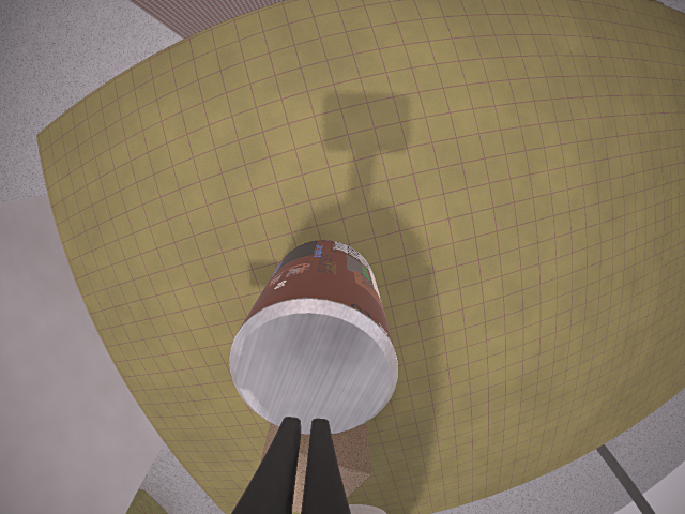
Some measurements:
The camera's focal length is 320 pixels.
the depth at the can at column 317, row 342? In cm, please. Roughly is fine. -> 12cm
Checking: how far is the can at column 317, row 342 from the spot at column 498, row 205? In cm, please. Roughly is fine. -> 17cm
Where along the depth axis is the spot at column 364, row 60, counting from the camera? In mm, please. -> 190mm
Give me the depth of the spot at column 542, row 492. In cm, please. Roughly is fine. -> 173cm
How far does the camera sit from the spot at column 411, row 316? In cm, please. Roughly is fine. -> 24cm
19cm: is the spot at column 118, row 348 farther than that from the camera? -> yes
